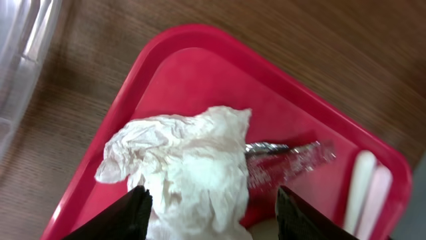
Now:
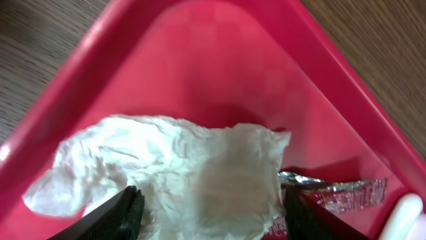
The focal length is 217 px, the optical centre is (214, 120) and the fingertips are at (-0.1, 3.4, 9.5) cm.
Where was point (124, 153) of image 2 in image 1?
[143, 142]
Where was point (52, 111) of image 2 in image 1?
[108, 129]
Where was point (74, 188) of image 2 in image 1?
[120, 166]
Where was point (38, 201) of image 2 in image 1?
[103, 177]
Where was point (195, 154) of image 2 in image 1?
[187, 134]
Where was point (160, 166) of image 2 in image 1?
[167, 146]
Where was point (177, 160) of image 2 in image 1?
[176, 140]
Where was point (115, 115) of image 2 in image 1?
[133, 120]
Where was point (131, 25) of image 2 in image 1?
[145, 73]
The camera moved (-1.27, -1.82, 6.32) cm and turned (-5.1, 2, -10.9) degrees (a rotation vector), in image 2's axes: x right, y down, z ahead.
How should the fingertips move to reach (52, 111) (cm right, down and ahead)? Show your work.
Match in image 1: (108, 129)
Lens distortion: small
With the camera's turn undone = (108, 129) rotated by (5.1, -2, 10.9) degrees = (100, 88)
Parallax in x = 100 - 52 = 48 px
Pixels from centre = 100 - 214 = -114 px
Depth = (focal length * move right - pixels from centre * move ahead) / parallax = (217 * (-1.27) - (-114) * 6.32) / 48 = (-275.59 - (-720.48)) / 48 = 444.89 / 48 = 9.3 cm
Right of the camera = (x - centre x) * depth / focal length = (52 - 214) * 9.3 / 217 = -6.9 cm
Down from the camera = (y - centre y) * depth / focal length = (111 - 120) * 9.3 / 217 = -0.4 cm
Offset = (right, down, depth) - fingertips = (-6.9, -0.4, 9.3) - (-0.1, 3.4, 9.5) = (-6.8, -3.8, -0.2) cm
Would the fingertips close on that exact spot? no
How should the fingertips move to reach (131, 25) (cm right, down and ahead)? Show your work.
Match in image 1: (145, 73)
Lens distortion: small, but the point shifts too little to triangulate reliably
Estimated depth ≈ 9.2 cm
Right of the camera = (x - centre x) * depth / focal length = (131 - 214) * 9.2 / 217 = -3.5 cm
Down from the camera = (y - centre y) * depth / focal length = (25 - 120) * 9.2 / 217 = -4.0 cm
Offset = (right, down, depth) - fingertips = (-3.5, -4.0, 9.2) - (-0.1, 3.4, 9.5) = (-3.4, -7.4, -0.3) cm
Would the fingertips close on that exact spot? no
